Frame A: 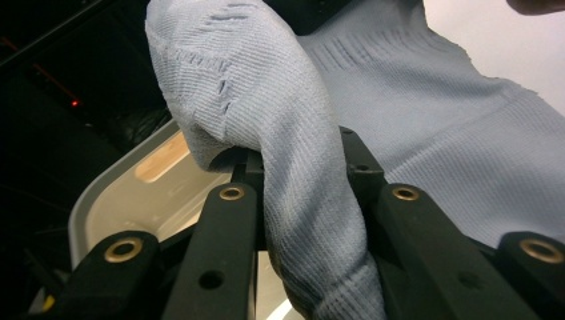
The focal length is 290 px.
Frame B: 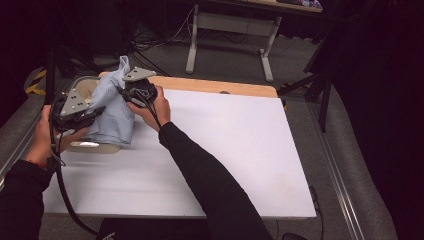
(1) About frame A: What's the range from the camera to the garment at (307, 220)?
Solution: 7.1 cm.
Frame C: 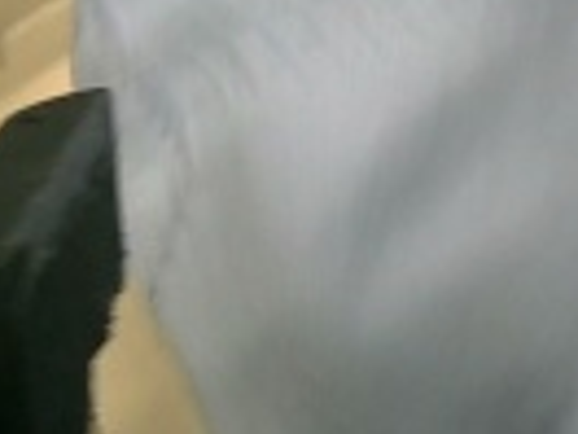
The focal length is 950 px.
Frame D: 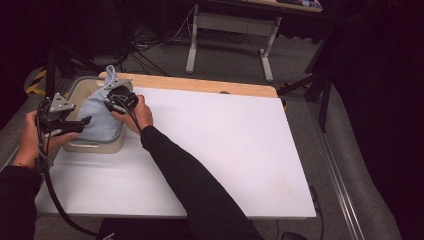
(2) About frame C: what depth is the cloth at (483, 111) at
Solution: 14.2 cm.
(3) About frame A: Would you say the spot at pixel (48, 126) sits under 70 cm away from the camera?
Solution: No.
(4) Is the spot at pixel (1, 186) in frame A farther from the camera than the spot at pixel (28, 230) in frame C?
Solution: Yes.
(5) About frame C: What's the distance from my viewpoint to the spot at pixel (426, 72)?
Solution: 14.1 cm.
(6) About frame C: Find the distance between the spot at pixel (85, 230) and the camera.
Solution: 8.7 cm.
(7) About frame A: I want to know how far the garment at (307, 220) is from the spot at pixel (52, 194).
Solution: 133.9 cm.
